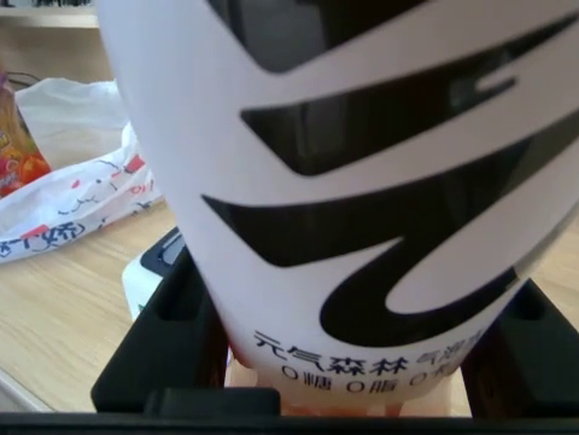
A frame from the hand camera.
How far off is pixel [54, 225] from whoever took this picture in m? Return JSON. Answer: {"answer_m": 0.396}
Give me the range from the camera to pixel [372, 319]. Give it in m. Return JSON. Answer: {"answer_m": 0.062}
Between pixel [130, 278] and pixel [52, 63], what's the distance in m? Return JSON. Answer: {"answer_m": 0.843}
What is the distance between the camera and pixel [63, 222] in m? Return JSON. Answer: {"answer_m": 0.398}
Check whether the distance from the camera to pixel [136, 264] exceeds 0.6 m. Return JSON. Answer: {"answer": false}
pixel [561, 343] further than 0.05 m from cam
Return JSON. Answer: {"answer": true}
